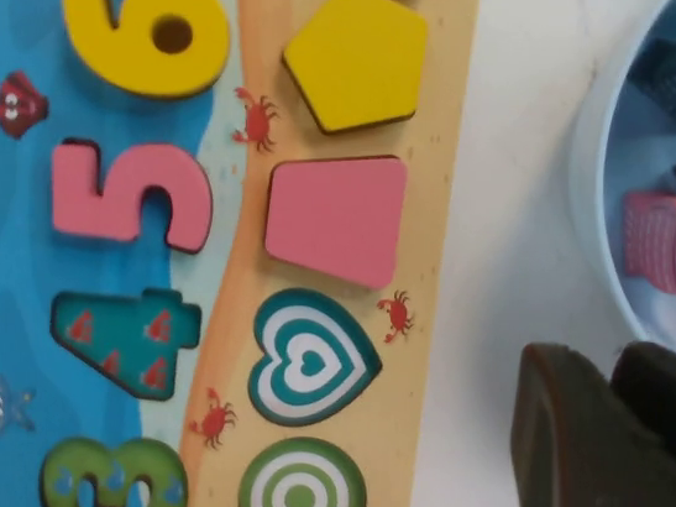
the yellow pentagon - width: 33 millimeters
